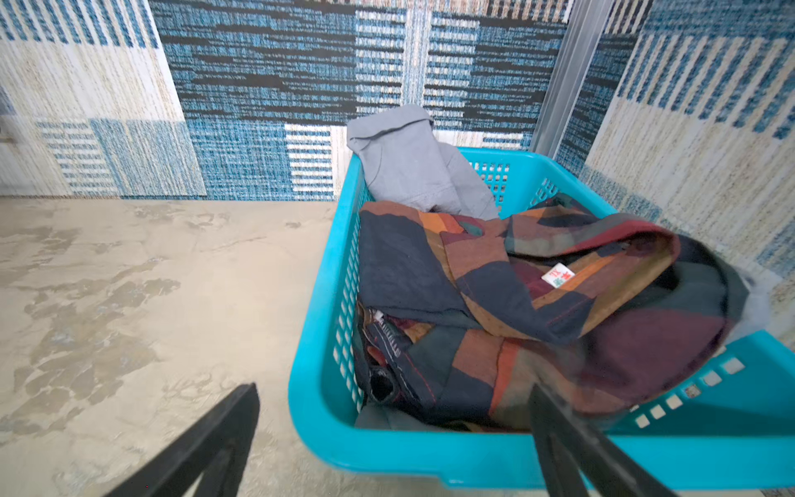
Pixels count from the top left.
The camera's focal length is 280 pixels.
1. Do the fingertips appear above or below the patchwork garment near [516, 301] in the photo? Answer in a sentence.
In the photo, the fingertips are below the patchwork garment near [516, 301].
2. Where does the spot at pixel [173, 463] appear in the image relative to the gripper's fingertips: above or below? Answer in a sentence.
The spot at pixel [173, 463] appears below the gripper's fingertips in the image.
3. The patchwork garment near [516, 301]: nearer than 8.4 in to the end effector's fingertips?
yes
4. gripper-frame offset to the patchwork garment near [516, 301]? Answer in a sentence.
The TCP reaches the patchwork garment near [516, 301] after a tool-frame translation of 83 mm to the right, 27 mm down and 87 mm forward.
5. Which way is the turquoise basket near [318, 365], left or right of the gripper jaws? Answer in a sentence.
In this image, the turquoise basket near [318, 365] sits on the gripper's left.
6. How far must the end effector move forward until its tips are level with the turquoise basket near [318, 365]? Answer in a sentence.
In the pointing direction, the distance still to close between the jaws and the turquoise basket near [318, 365] is 28 mm.
